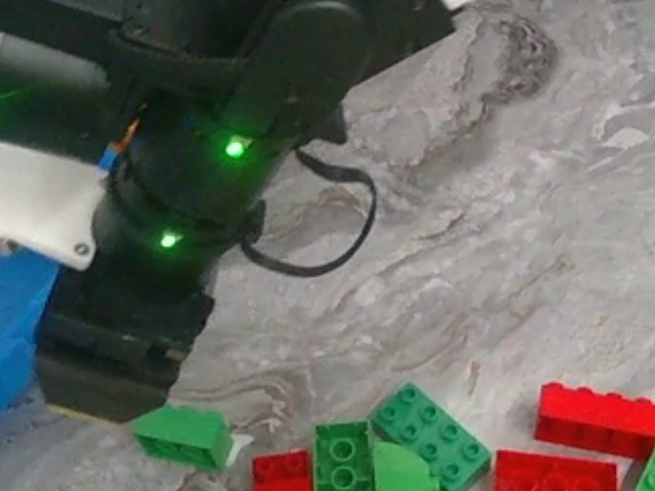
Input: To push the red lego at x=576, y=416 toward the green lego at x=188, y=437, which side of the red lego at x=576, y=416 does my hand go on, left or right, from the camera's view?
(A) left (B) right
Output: (B) right
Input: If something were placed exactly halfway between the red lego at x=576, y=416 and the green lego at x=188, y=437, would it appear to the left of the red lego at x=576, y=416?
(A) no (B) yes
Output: (B) yes
